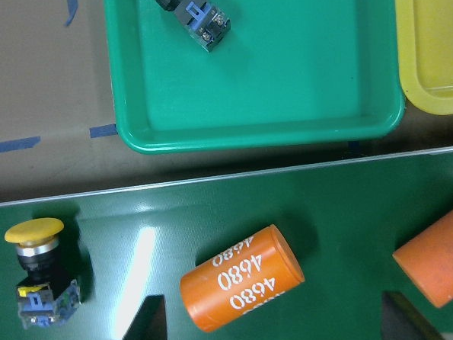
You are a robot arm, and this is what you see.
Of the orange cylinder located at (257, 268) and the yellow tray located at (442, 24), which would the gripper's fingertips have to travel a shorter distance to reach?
the orange cylinder
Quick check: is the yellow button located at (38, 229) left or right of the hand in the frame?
left
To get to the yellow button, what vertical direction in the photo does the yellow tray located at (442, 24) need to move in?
down
